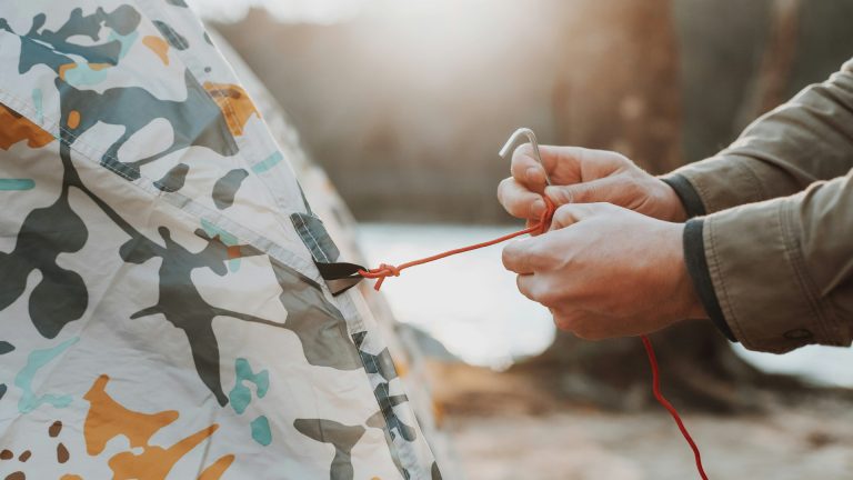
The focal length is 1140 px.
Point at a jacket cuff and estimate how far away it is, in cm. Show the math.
Position in the image: (764, 278)
Edges: (734, 209), (794, 348)
Span in the image = √((794 - 734)² + (348 - 209)²) = 151 px
Real span ≈ 9.8 cm
Distance = focal length · real span / span in the image = 1140 · 9.8 / 151 = 74.0 cm
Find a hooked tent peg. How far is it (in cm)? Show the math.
Position in the image: (530, 140)
Edges: (510, 136), (550, 177)
Span in the image = √((550 - 510)² + (177 - 136)²) = 57 px
Real span ≈ 4.5 cm
Distance = focal length · real span / span in the image = 1140 · 4.5 / 57 = 90.0 cm
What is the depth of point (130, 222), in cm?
79.4
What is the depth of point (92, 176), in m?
0.786
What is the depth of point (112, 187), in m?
0.787
